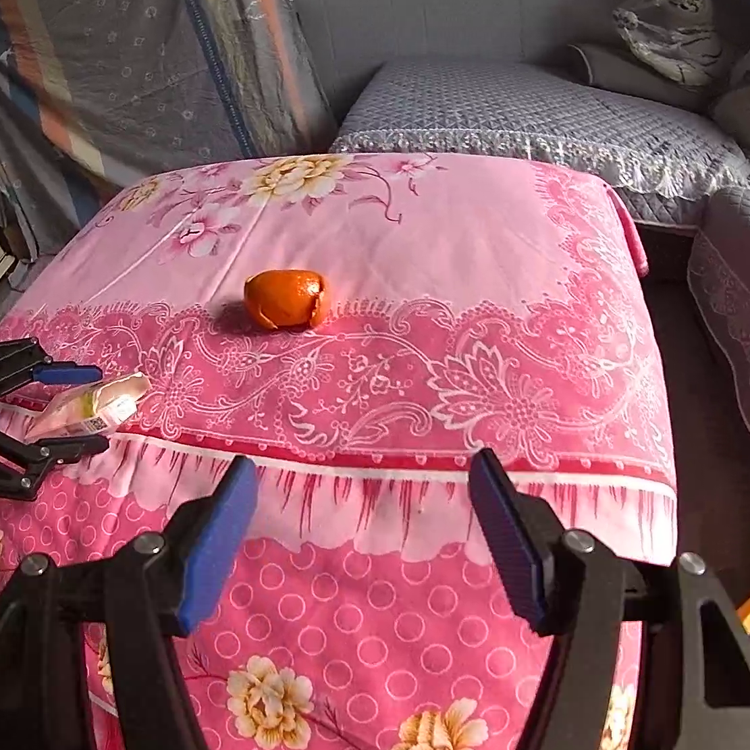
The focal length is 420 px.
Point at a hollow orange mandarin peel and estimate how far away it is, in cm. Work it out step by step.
Pixel: (287, 298)
Edges: (284, 269), (289, 330)
Span in pixels = √((289 − 284)² + (330 − 269)²) = 61 px
True span ≈ 4.4 cm
Depth = focal length × true span ÷ span in pixels = 420 × 4.4 ÷ 61 = 30.3 cm
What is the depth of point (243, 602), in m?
0.184
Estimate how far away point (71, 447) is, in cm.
23.3
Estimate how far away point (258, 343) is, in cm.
30.3
